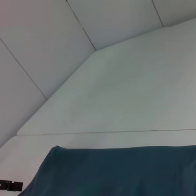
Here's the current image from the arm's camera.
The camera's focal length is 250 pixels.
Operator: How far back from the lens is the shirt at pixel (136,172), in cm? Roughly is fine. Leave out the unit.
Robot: 42
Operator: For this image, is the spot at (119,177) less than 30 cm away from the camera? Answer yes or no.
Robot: No.
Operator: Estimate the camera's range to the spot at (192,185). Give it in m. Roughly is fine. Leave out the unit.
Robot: 0.34
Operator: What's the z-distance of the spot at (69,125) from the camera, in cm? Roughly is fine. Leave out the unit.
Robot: 74
